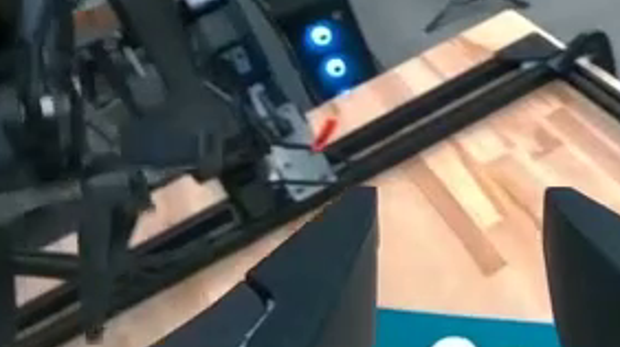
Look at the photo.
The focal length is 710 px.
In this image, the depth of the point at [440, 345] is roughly 50.9 cm.
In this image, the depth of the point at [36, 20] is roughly 38.9 cm.
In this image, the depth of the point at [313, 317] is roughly 6.8 cm.
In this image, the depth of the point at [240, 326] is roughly 6.7 cm.
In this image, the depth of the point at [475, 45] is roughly 91.0 cm.
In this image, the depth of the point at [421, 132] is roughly 79.8 cm.
